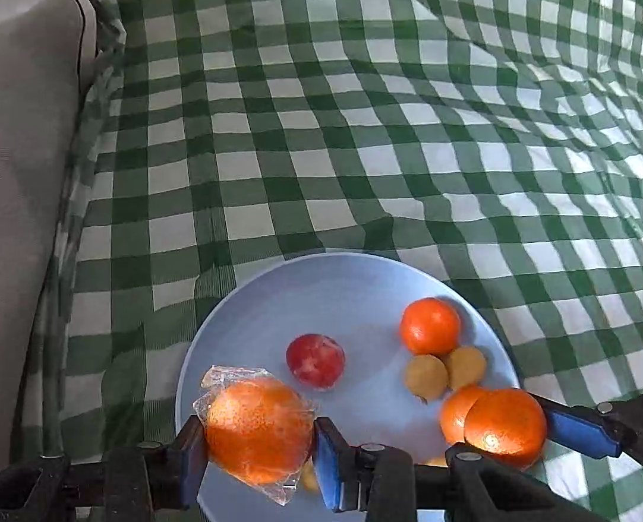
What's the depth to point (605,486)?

9.0 inches

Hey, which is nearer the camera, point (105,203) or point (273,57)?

point (105,203)

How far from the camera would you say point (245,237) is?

11.9 inches

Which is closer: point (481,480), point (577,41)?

point (481,480)

